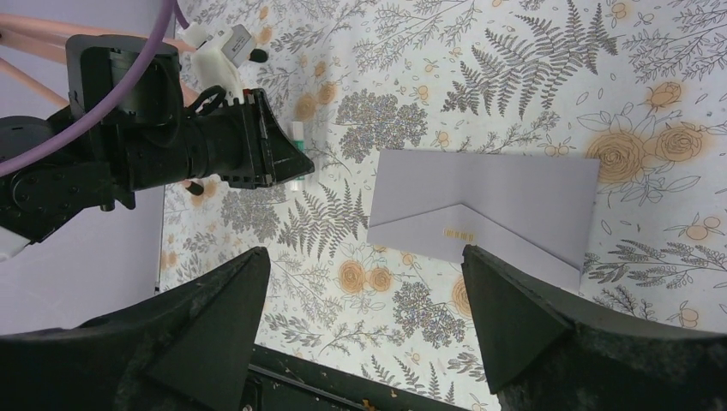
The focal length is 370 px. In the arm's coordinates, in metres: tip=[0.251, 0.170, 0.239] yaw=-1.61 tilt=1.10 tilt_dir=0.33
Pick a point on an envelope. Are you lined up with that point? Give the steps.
Envelope: at (506, 203)
Spot straight below the gripper: (517, 250)
Offset right in the picture ~ -0.007 m
Offset up in the picture ~ 0.044 m
Picture right, in the arm's axes = (cos(yaw), sin(yaw)) = (cos(-1.61), sin(-1.61)) = (-0.039, -0.999)
Picture up, in the arm's axes = (-sin(yaw), cos(yaw)) = (0.999, -0.039)
Move = offset right * picture right + offset up * picture up = -0.007 * (-0.039, -0.999) + 0.044 * (0.999, -0.039) = (0.044, 0.005) m
New position = tip + move = (0.251, 0.170) + (0.044, 0.005) = (0.295, 0.175) m
Length of the move = sqrt(0.044**2 + 0.005**2) = 0.044 m
Lined up (within 0.02 m)? 0.044 >= 0.02, so no
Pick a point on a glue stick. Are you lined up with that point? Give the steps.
Glue stick: at (296, 124)
Spot straight below the gripper: (517, 250)
Offset right in the picture ~ -0.284 m
Offset up in the picture ~ 0.175 m
Picture right, in the arm's axes = (cos(yaw), sin(yaw)) = (cos(-1.61), sin(-1.61)) = (-0.039, -0.999)
Picture up, in the arm's axes = (-sin(yaw), cos(yaw)) = (0.999, -0.039)
Move = offset right * picture right + offset up * picture up = -0.284 * (-0.039, -0.999) + 0.175 * (0.999, -0.039) = (0.186, 0.277) m
New position = tip + move = (0.251, 0.170) + (0.186, 0.277) = (0.437, 0.447) m
Length of the move = sqrt(0.186**2 + 0.277**2) = 0.334 m
Lined up (within 0.02 m)? 0.334 >= 0.02, so no
